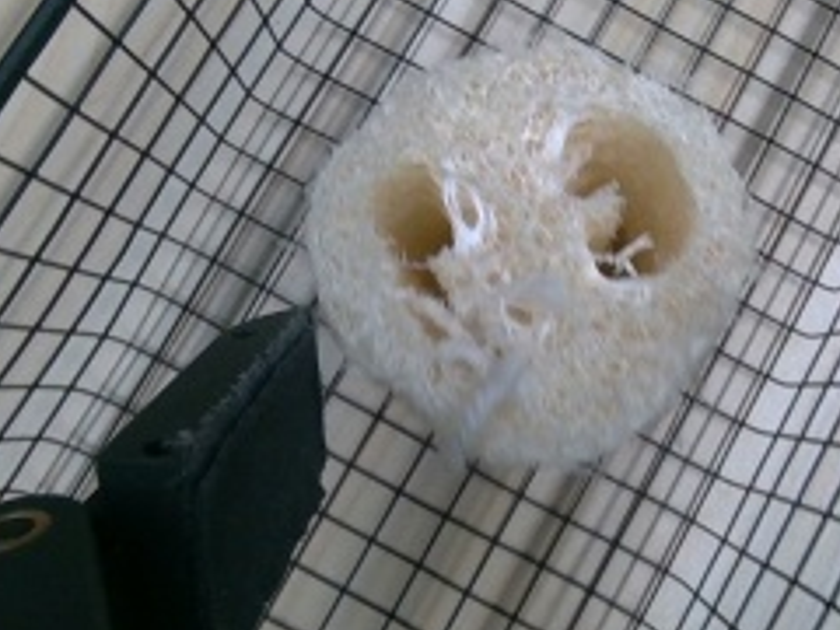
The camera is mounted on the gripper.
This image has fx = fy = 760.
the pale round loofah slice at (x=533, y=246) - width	58 millimetres
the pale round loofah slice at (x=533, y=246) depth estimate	103 millimetres
